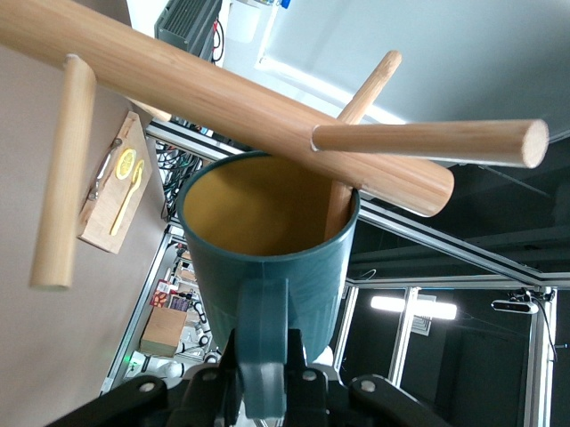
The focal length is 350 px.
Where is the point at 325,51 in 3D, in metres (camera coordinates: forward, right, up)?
(2.338, 0.257, 1.132)

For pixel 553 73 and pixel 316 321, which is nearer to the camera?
pixel 316 321

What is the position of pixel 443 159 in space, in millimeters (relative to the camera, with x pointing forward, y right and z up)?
(94, 43, 16)

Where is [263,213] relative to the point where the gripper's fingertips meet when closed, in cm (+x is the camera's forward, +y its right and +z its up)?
(2.8, -0.3, 6.4)

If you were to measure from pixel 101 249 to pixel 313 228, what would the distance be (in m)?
0.718

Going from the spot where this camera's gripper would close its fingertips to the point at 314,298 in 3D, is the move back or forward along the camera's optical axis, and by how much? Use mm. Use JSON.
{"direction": "back", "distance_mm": 23}

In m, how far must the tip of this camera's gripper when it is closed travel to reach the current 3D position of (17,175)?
0.346

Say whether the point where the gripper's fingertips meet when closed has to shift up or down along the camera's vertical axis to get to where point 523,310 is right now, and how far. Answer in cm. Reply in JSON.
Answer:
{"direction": "down", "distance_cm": 19.3}

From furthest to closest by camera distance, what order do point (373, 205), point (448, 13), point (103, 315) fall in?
1. point (448, 13)
2. point (103, 315)
3. point (373, 205)

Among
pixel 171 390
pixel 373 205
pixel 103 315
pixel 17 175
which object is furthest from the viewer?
pixel 103 315

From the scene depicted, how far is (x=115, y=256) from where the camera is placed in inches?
36.53

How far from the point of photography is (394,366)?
1340 millimetres

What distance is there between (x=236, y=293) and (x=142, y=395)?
0.152 feet

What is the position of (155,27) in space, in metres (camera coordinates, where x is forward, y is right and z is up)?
(0.611, -0.236, 0.340)

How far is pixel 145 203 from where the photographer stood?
1048 mm

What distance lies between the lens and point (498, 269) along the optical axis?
3.256 ft

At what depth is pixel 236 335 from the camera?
0.117m

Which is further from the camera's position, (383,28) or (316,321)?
(383,28)

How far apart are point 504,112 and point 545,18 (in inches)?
30.55

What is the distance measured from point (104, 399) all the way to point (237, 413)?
5.3cm

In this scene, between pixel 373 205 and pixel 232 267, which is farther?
pixel 373 205

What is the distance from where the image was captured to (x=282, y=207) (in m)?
0.189

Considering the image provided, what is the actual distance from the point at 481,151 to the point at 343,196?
0.260ft

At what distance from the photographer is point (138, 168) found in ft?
2.471

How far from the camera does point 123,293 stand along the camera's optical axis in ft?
4.209

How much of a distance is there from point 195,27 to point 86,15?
620 millimetres

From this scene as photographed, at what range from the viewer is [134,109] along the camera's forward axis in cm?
64.5
